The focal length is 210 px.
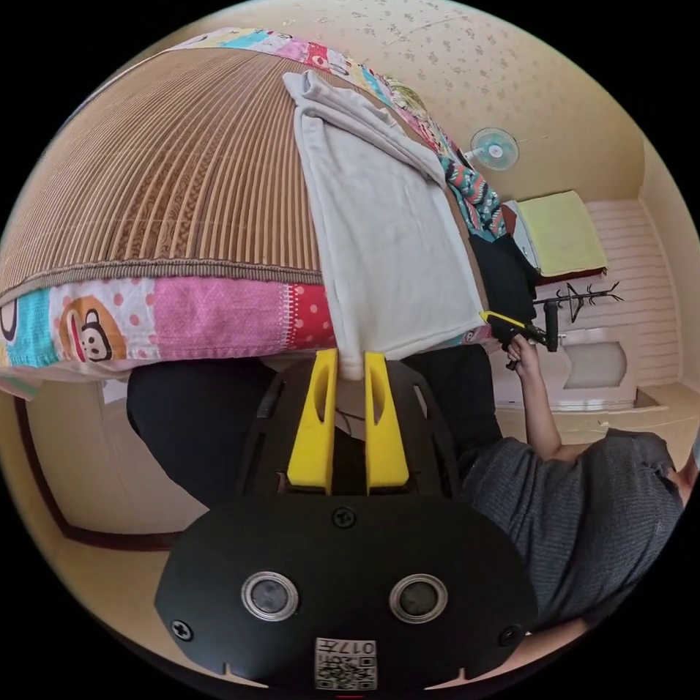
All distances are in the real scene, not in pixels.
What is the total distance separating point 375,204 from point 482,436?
0.661m

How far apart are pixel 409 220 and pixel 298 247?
0.266m

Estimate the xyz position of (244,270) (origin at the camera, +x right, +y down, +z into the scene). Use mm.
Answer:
(-108, -82, 189)

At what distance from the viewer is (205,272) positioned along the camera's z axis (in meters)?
0.162

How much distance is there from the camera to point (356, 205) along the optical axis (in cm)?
27.7

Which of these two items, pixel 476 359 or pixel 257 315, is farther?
pixel 476 359

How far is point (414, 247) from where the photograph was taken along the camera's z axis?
0.359 metres

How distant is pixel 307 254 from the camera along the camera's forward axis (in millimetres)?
235

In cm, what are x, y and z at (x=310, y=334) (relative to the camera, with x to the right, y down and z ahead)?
(-4.8, -1.9, 24.8)

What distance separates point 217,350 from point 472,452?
52.1cm

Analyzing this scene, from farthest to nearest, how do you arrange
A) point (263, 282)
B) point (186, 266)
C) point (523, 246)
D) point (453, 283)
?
point (523, 246), point (453, 283), point (263, 282), point (186, 266)

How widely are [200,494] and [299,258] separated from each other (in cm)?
29.1

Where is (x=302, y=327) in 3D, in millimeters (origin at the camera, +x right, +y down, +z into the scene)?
(-56, -26, 237)

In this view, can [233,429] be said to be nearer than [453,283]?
Yes

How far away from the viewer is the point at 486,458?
0.334 meters

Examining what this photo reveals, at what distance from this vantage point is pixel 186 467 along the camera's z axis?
0.494 ft

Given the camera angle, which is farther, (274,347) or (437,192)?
(437,192)

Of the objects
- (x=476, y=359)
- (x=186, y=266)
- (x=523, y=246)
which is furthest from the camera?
(x=523, y=246)

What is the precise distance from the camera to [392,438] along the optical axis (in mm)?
74

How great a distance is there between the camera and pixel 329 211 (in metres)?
0.239

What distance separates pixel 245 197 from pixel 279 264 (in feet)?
0.333

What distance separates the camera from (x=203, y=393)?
0.178 meters

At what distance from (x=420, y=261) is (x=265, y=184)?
0.296 meters
